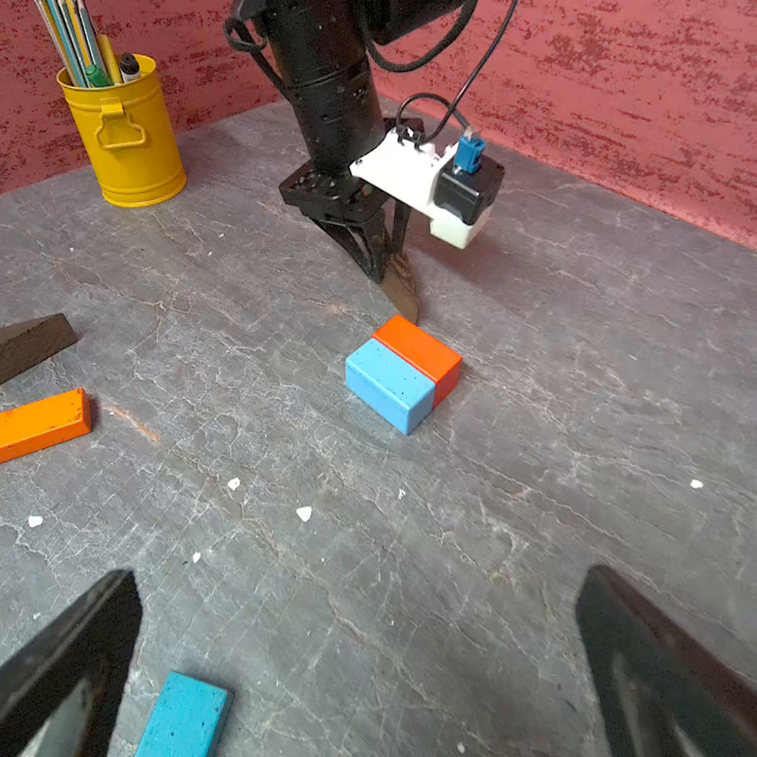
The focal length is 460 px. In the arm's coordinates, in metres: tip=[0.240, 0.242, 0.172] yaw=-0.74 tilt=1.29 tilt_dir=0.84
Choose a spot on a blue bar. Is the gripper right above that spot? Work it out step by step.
Blue bar: at (186, 717)
Spot straight below the gripper: (359, 745)
Error right in the picture ≈ -0.075 m
Error up in the picture ≈ 0.006 m
Picture right, in the arm's axes = (cos(yaw), sin(yaw)) = (cos(-0.74), sin(-0.74)) = (0.738, -0.674)
Picture up, in the arm's axes = (-sin(yaw), cos(yaw)) = (0.674, 0.738)
Move = error right × picture right + error up × picture up = -0.075 × (0.738, -0.674) + 0.006 × (0.674, 0.738) = (-0.051, 0.055) m
Target = tip + move = (0.240, 0.242) + (-0.051, 0.055) = (0.189, 0.297) m
Length of the move = √((-0.051)² + 0.055²) = 0.075 m
Lined up (within 0.02 m)? 0.075 ≥ 0.02, so no
